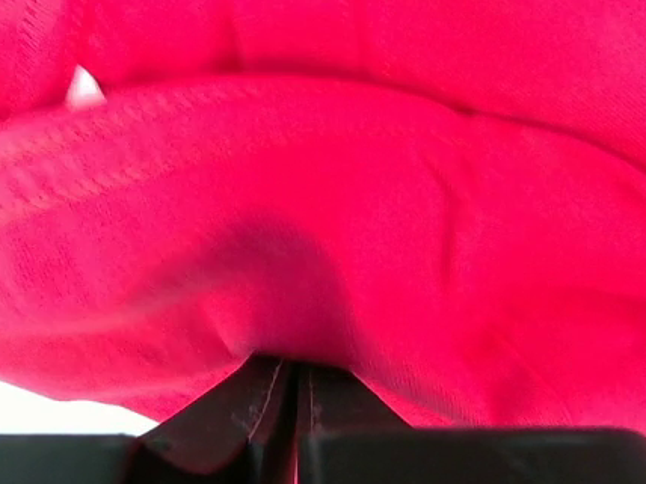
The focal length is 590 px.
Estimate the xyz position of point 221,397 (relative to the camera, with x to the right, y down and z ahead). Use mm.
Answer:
(-16, 25, 94)

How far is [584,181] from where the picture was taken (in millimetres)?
114

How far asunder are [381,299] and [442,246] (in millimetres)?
17

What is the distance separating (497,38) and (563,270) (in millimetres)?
50

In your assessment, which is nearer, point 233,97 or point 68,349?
point 233,97

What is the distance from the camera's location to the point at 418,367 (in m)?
0.128

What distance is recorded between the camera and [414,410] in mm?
130

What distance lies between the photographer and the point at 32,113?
0.379ft

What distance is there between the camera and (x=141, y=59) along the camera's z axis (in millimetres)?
114

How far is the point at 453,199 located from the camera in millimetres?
119

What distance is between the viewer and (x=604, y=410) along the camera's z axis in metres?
0.136

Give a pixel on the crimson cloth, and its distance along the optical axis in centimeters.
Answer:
(452, 121), 11.3 centimeters

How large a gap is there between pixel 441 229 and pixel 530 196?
0.018m

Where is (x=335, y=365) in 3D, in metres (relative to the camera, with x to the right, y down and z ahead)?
(0.002, 0.023, 0.111)

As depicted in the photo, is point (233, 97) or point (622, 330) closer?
point (233, 97)

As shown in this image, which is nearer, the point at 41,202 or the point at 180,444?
the point at 180,444

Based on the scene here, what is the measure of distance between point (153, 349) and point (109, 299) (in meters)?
0.016

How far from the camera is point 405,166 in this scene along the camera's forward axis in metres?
0.117
